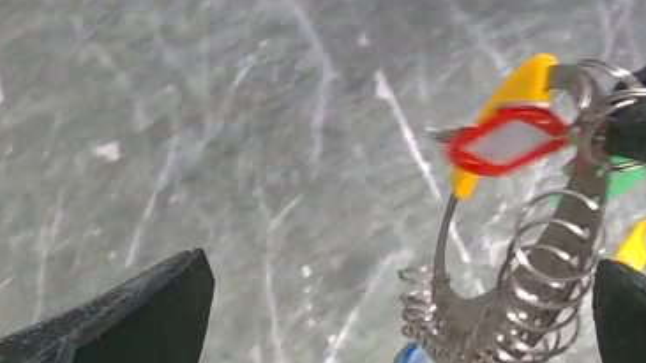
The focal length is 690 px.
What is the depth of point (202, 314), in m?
0.144
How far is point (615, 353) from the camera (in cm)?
13.2
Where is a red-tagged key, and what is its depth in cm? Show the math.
Position in the image: (519, 134)
Edges: (494, 113), (520, 168)
Size in the image = √((520 - 494)² + (168 - 113)²) = 61 px
True size ≈ 1.7 cm
Distance = focal length × true size / size in the image = 690 × 1.7 / 61 = 19.2 cm
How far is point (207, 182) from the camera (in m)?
0.418
